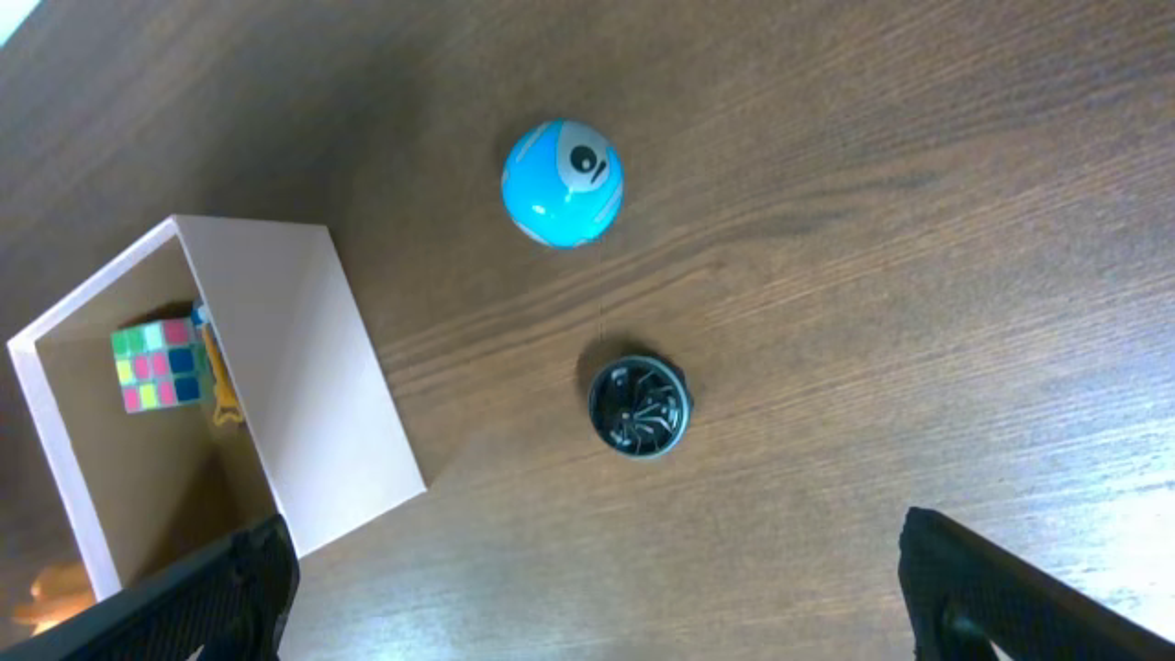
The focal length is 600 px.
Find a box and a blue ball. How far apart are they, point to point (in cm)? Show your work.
Box: pixel (169, 480), depth ≈ 42.4 cm
Blue ball: pixel (564, 173), depth ≈ 26.9 cm
Offset in the image plane ≈ 33.9 cm
Depth offset = 42.4 − 26.9 = 15.5 cm
Straight-line distance = √(offset in the image plane² + depth offset²) = √(33.9² + 15.5²) = 37.3 cm
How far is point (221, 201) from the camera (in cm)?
43.9
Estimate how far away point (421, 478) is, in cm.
38.8
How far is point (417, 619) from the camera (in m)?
0.402
